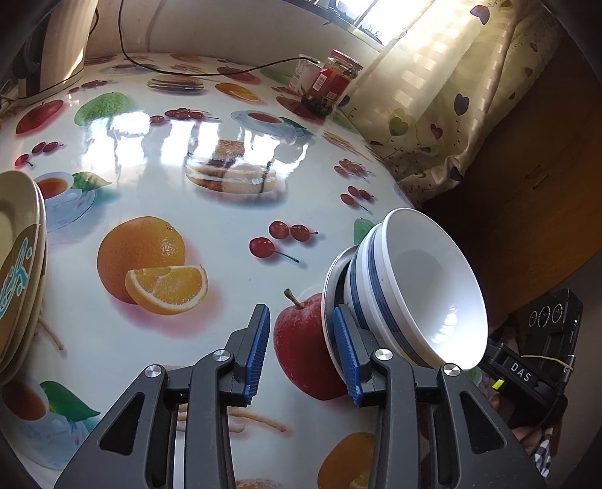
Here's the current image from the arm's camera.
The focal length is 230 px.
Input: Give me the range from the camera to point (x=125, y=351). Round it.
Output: Approx. 9 centimetres.
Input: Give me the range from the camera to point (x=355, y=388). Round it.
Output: Approx. 7 centimetres.
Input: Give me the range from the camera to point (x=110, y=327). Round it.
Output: Approx. 10 centimetres.
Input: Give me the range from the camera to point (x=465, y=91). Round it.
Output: Approx. 37 centimetres.
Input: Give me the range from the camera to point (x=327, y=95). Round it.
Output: Approx. 35 centimetres.
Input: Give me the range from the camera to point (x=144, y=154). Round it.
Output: Approx. 16 centimetres.
